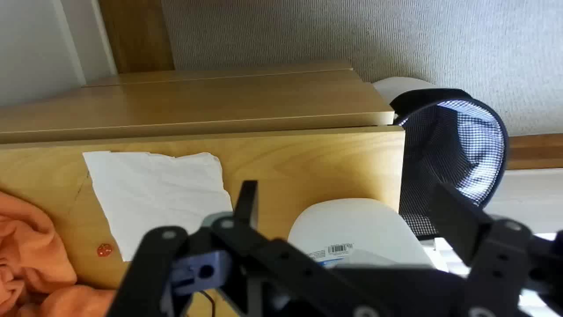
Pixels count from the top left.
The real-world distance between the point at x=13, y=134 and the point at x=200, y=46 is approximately 736 mm.
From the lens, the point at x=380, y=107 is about 482 mm away.
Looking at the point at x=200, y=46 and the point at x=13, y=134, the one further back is the point at x=200, y=46.
